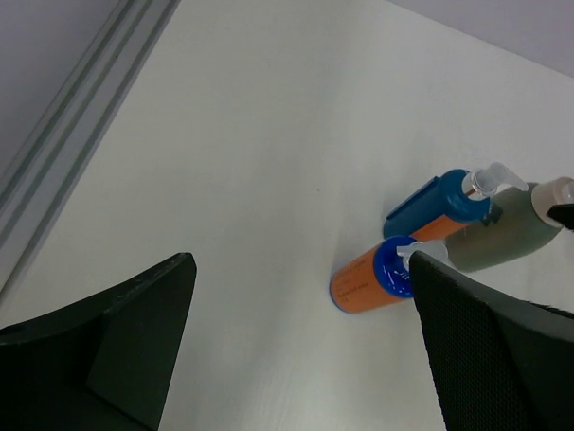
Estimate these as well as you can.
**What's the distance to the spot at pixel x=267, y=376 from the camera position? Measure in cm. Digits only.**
38.3

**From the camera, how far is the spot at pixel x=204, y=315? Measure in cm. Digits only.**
39.2

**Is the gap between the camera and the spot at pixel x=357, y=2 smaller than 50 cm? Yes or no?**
No.

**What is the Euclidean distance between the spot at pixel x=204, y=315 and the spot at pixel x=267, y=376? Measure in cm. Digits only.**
9.1

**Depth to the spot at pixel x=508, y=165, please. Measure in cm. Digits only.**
55.6

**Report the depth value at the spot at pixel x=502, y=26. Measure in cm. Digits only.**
61.7

